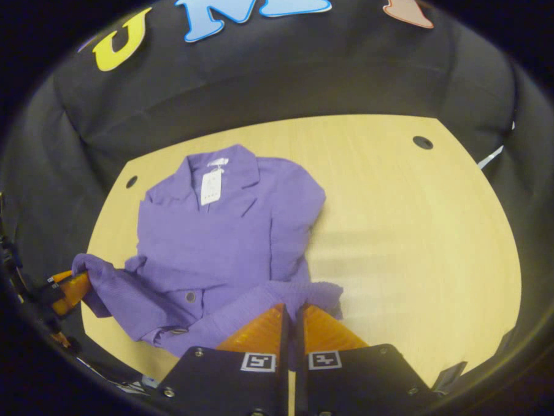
Q: How far off is the spot at (221, 252) from whoever took this picture?
A: 267 mm
Q: quick check: the shirt near (215, 240) or the spot at (280, 133) closer to cam?
A: the shirt near (215, 240)
Q: What's the range from the camera to the spot at (218, 194)?
A: 390 mm
Q: Please report the distance between the lens and the spot at (383, 143).
A: 393 mm
Q: Measured from the camera, is the spot at (240, 343) farther than the spot at (184, 321)? Answer yes or no.
A: no
Q: What's the distance from my viewpoint to the spot at (246, 346)?
A: 76 mm
